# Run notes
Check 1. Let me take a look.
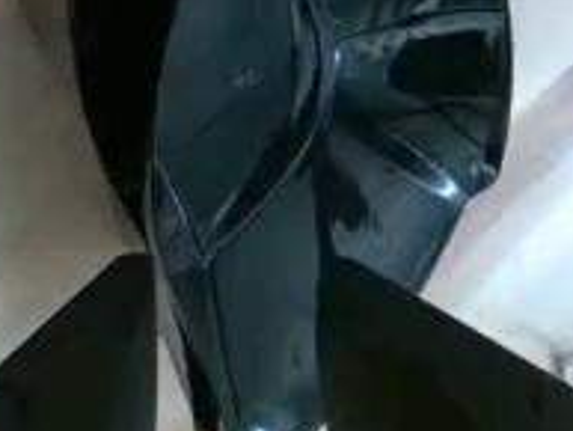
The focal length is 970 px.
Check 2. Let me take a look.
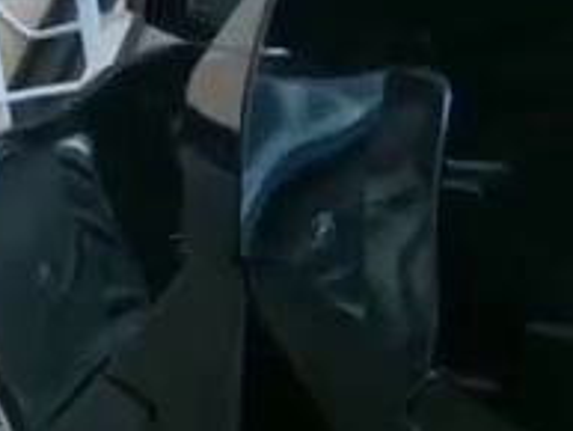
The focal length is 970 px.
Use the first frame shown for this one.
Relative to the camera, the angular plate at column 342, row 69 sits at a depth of 0.141 m.
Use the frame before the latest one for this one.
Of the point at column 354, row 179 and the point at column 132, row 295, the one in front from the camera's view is the point at column 132, row 295.
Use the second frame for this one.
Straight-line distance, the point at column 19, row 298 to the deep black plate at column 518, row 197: 0.086 m.
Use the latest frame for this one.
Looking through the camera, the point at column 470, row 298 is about 0.160 m away.
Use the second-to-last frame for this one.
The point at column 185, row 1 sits 0.113 m from the camera.
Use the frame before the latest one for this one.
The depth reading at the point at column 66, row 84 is 0.149 m.
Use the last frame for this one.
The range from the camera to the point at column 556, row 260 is 0.159 m.
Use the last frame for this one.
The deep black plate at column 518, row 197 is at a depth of 0.160 m.
